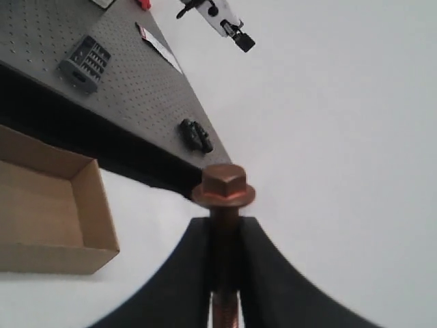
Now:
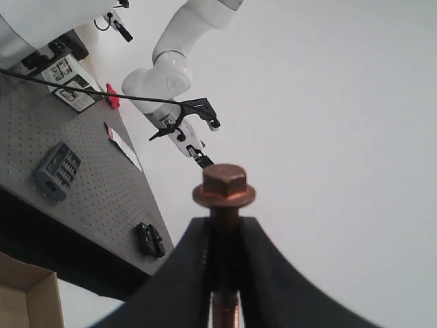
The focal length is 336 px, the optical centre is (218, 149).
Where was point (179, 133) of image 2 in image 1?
[211, 5]
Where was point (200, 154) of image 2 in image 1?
[238, 31]
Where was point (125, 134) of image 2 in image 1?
[160, 35]
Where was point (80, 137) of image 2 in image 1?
[109, 34]
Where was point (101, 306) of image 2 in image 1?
[153, 195]
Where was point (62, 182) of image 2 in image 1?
[91, 72]
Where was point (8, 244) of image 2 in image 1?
[48, 138]
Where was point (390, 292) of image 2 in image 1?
out of view
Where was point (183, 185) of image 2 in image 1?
[226, 82]
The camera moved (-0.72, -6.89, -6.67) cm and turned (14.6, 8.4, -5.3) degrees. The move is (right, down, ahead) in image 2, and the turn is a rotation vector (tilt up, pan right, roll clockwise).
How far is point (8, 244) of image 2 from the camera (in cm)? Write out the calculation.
Match in image 1: (48, 138)
Lens distortion: small
With the camera's turn undone = (48, 138) rotated by (-14.6, -8.4, 5.3) degrees = (-26, 208)
Disparity in y = 208 - 244 = -36 px
Pixels from centre = 208 - 149 = 59 px
Depth = (focal length · move down - pixels from centre · move ahead) / disparity = (336 · (-6.89) - 59 · (-6.67)) / (-36) = (-2315.04 - (-393.53)) / (-36) = -1921.51 / (-36) = 53.4 cm
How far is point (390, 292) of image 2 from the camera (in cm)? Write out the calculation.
Match in image 1: out of view, so can't triangulate
Estimated depth ≈ 77.2 cm
